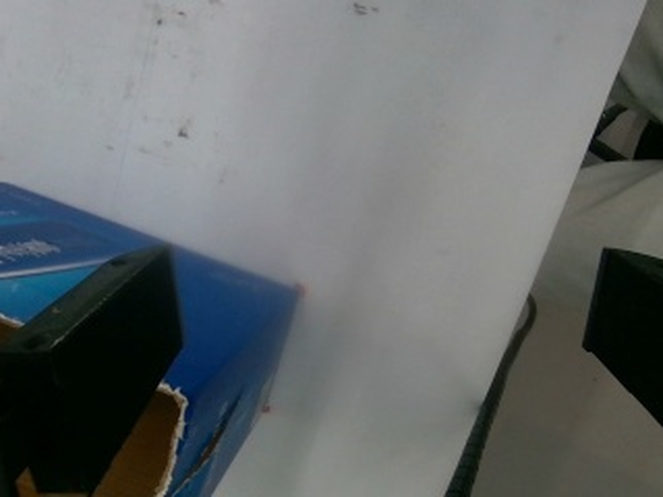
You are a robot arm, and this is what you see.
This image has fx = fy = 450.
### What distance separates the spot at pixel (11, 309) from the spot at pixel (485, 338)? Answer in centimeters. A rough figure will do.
Around 26 cm

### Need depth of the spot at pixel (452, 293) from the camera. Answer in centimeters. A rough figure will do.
Around 30 cm

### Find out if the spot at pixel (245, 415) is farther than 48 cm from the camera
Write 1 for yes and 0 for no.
0

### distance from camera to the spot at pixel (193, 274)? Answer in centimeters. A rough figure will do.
Around 28 cm

